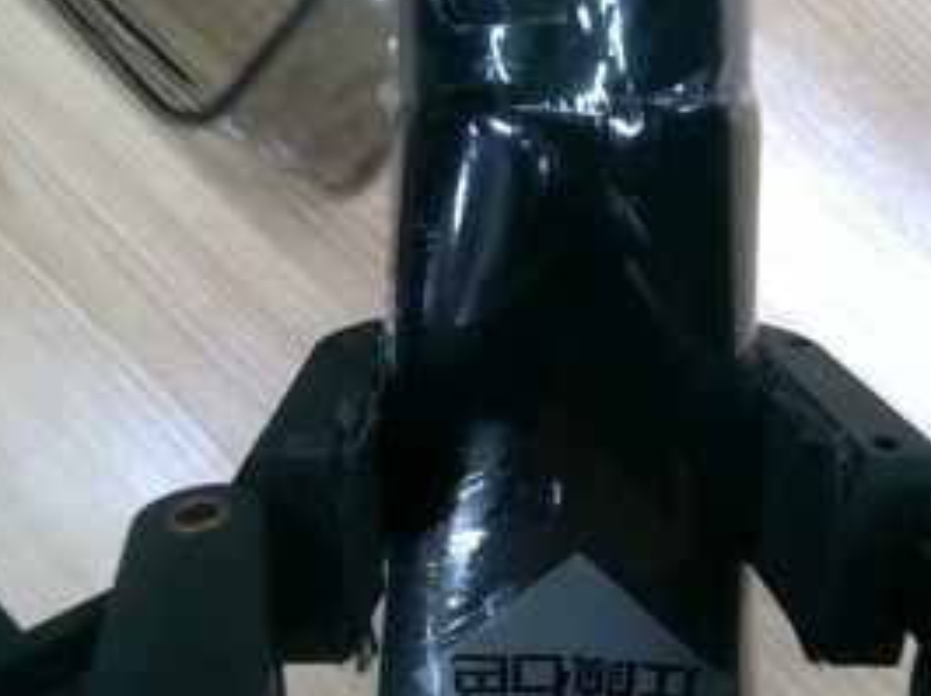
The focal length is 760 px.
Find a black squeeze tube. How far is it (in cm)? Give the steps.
Location: (572, 491)
Edges: (388, 332), (749, 337)
Span in the image = sqrt((749 - 388)**2 + (337 - 332)**2) = 361 px
True span ~ 3.9 cm
Distance = focal length * true span / span in the image = 760 * 3.9 / 361 = 8.2 cm
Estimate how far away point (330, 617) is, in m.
0.07
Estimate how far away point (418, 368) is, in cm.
8.2
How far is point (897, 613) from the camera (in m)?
0.07
